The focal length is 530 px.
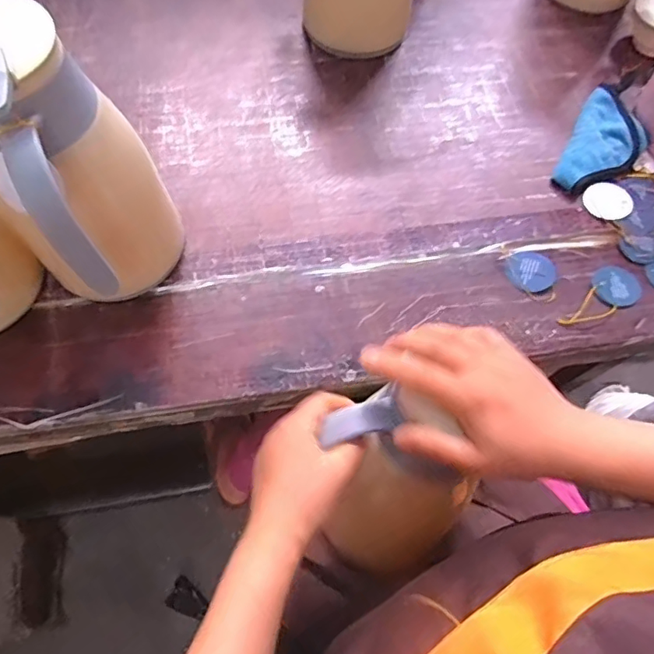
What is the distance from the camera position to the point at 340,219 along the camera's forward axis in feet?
1.97

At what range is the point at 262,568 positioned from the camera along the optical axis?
35.2 centimetres

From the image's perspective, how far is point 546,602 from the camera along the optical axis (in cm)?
23.9

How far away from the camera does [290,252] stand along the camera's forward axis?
1.901ft

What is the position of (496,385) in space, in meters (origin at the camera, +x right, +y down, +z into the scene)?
(0.115, 0.040, 0.361)

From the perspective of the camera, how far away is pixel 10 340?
0.52m

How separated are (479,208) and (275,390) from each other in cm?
32.1

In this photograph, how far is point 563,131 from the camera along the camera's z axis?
672 millimetres

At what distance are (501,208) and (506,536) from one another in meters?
0.40

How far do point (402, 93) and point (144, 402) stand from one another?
49.5cm

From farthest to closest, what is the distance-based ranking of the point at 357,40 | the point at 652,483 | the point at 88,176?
the point at 357,40
the point at 88,176
the point at 652,483

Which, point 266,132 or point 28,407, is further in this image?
point 266,132

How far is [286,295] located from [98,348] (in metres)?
0.20

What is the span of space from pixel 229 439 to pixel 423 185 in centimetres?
56.7

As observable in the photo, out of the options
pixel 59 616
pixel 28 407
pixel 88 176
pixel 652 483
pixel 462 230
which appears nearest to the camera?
pixel 652 483

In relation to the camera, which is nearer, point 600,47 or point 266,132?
point 266,132

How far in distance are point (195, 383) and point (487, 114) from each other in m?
0.49

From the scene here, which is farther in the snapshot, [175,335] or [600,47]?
[600,47]

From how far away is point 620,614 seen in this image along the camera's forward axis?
0.21 metres

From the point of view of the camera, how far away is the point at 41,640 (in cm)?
101.5

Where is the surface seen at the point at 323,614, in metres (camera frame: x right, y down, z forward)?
(-0.003, 0.277, 0.512)

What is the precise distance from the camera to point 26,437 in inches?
19.56

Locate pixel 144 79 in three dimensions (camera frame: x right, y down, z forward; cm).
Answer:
(-23.1, -31.4, 67.2)
